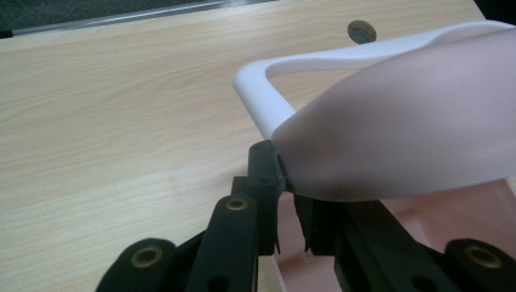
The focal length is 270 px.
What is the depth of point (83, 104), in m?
0.322
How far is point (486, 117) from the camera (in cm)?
5.1
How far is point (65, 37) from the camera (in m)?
0.344
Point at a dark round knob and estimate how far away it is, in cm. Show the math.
Location: (362, 31)
Opposite edges: (348, 31), (375, 31)
Size in pixels = 375 - 348 = 27 px
Actual size: about 4.5 cm
Depth = focal length * actual size / size in pixels = 270 * 4.5 / 27 = 45.0 cm
